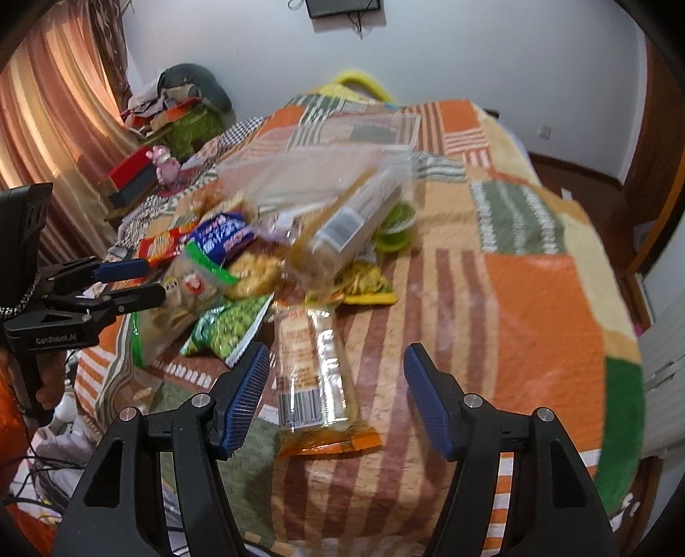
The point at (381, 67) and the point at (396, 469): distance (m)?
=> roughly 1.69 m
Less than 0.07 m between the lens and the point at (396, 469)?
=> nope
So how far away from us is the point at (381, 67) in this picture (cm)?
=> roughly 112 cm
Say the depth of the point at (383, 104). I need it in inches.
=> roughly 29 in
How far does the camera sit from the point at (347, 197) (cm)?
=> roughly 20 cm
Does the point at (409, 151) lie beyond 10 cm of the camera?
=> yep
